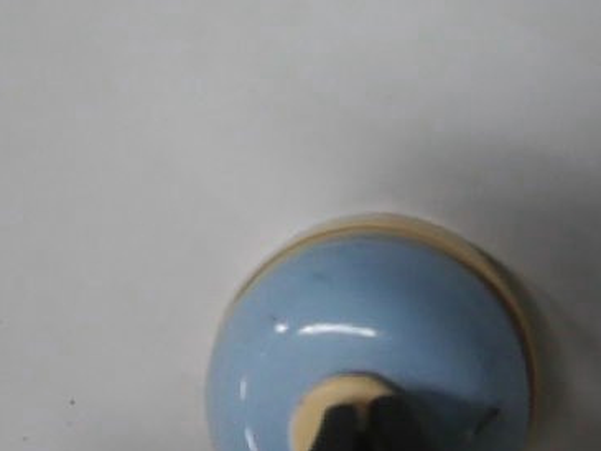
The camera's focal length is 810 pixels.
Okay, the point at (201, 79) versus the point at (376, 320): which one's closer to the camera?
the point at (376, 320)
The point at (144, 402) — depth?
0.177 meters
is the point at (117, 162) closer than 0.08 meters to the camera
no
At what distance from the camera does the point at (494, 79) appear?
0.160 meters
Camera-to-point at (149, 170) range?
0.174 meters
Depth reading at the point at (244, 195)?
0.170 meters
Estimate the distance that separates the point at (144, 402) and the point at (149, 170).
0.050 meters
